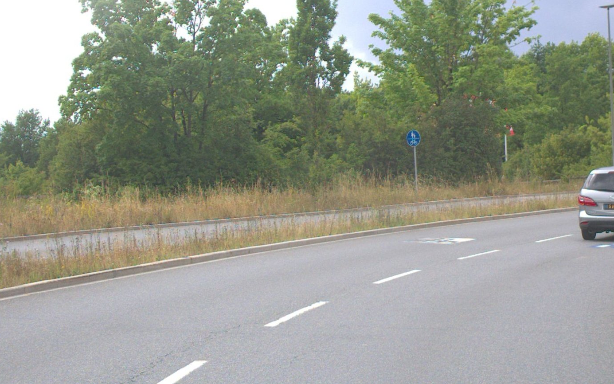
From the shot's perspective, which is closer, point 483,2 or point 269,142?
point 269,142

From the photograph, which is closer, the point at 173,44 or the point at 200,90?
the point at 173,44

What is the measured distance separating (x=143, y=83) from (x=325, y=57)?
6.18 m

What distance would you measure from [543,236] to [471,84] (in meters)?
28.9

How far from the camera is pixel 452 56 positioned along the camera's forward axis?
6561cm

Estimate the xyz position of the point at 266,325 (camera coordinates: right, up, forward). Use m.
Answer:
(-0.42, -1.37, 15.64)

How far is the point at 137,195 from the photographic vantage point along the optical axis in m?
42.5

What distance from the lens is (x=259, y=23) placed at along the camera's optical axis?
51.9m

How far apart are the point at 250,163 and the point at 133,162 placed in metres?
4.31

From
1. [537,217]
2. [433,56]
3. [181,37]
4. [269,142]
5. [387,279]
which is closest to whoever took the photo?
[387,279]

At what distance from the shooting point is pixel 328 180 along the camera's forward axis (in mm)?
49211

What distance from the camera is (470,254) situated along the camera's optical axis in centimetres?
2802

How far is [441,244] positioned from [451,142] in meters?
31.3

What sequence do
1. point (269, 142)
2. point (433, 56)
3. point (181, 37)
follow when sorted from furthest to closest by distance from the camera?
point (433, 56)
point (269, 142)
point (181, 37)

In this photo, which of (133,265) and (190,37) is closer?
(133,265)

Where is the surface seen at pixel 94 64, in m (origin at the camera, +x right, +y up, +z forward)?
(-7.57, 4.51, 54.21)

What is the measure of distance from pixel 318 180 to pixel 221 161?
15.1 feet

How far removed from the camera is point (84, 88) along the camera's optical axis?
5378cm

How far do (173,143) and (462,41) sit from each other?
14.8 m

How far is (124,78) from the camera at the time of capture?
50.1 m

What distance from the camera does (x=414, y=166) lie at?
194 ft

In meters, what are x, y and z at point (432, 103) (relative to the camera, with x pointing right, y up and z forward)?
(4.94, 3.43, 59.53)

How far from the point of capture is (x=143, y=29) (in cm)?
5056
